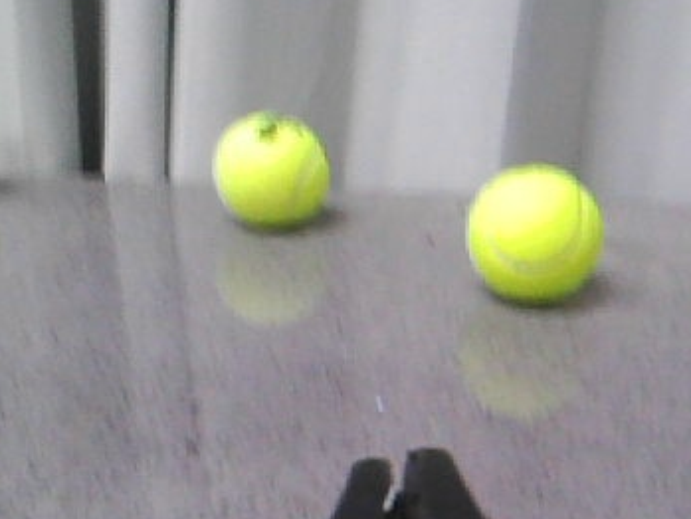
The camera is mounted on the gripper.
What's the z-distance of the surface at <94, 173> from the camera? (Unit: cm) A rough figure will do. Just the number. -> 71
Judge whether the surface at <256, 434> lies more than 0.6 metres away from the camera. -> no
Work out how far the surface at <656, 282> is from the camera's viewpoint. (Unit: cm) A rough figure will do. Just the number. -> 50
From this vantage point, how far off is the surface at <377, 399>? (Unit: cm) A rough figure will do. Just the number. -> 37
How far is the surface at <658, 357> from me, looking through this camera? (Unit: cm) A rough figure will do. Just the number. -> 42
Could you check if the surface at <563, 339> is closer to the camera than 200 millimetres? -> no
